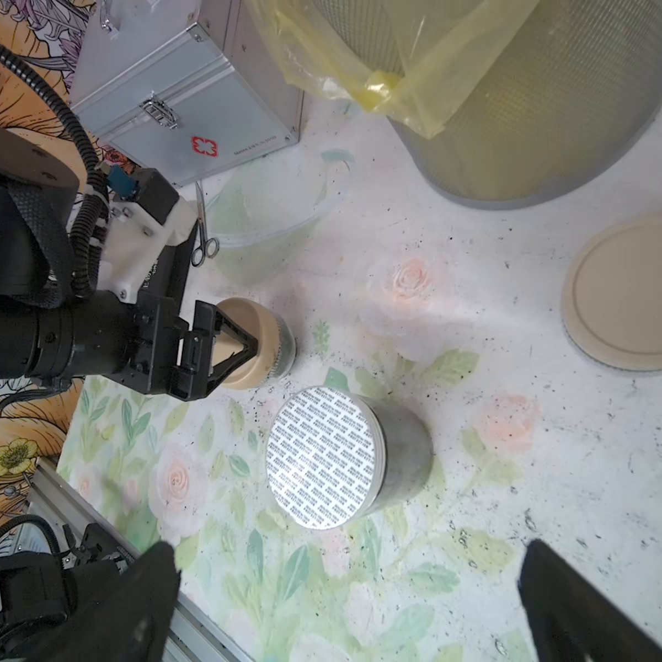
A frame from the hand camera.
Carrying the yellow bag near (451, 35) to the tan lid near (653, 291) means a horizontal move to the right in the frame.
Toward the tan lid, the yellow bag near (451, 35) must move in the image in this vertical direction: down.
